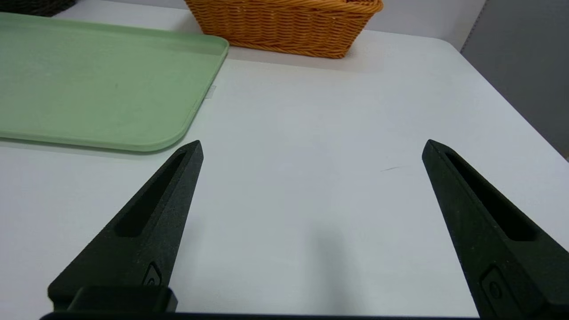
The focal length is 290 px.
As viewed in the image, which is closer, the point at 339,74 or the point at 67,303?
the point at 67,303

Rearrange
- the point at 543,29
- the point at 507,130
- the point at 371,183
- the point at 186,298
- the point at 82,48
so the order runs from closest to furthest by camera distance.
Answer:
the point at 186,298 < the point at 371,183 < the point at 507,130 < the point at 82,48 < the point at 543,29

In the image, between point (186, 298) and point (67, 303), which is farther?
point (186, 298)

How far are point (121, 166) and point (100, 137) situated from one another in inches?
1.88

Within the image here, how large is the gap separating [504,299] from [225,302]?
0.476 feet

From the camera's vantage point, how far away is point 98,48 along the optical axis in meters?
0.400

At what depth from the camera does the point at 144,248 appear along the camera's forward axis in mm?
70

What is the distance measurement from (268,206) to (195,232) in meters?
0.058

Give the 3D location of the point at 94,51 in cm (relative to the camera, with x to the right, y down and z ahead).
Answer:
(-26.4, -15.2, 39.1)

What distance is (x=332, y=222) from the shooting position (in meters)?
0.222

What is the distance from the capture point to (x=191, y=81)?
0.357 m

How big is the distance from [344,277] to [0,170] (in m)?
0.278

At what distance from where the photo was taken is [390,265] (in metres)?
0.200

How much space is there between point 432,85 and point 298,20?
21.4 centimetres

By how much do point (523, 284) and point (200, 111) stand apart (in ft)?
0.988

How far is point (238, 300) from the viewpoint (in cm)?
17.3

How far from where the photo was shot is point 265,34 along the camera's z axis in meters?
0.427

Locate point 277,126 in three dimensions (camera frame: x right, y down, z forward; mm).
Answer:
(-10, -38, 308)

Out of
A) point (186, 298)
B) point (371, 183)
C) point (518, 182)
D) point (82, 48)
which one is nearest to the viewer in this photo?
point (186, 298)

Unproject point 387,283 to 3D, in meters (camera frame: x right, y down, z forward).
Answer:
(0.066, 0.080, 0.189)

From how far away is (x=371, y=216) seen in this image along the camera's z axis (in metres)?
0.229

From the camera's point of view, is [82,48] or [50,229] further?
[82,48]

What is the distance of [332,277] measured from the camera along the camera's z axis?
189 millimetres
